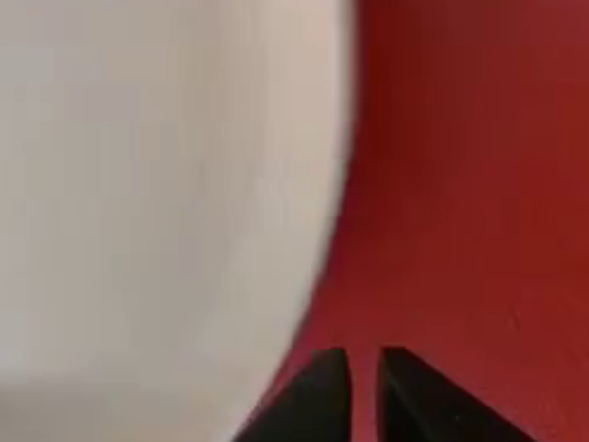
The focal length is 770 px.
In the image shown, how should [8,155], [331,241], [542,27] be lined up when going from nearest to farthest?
[542,27]
[331,241]
[8,155]

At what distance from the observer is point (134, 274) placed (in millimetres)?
193

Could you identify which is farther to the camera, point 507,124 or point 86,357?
point 86,357

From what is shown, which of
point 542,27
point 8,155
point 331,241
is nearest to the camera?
point 542,27

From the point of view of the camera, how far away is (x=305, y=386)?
0.294 ft

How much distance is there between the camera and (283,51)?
15.5 centimetres

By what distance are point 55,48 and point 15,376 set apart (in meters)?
0.089

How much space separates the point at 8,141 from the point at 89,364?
0.204ft

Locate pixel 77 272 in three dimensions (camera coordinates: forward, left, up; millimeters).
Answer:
(200, 56, -13)

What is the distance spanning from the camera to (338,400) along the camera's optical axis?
86mm

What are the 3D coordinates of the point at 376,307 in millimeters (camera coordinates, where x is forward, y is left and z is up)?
(179, -19, -20)

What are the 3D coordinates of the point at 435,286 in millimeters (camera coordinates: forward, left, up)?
(174, -32, -15)

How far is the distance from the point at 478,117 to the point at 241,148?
0.052 m

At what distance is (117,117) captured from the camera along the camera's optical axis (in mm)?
190

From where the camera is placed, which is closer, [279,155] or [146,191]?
[279,155]

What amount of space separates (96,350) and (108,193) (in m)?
0.041

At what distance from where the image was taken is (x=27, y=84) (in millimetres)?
199

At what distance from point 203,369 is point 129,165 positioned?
0.053 metres

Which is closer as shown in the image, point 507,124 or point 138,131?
point 507,124

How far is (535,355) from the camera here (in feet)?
0.550

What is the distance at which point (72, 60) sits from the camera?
0.632 ft

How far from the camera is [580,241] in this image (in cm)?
16.1

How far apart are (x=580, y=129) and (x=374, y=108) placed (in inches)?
1.74
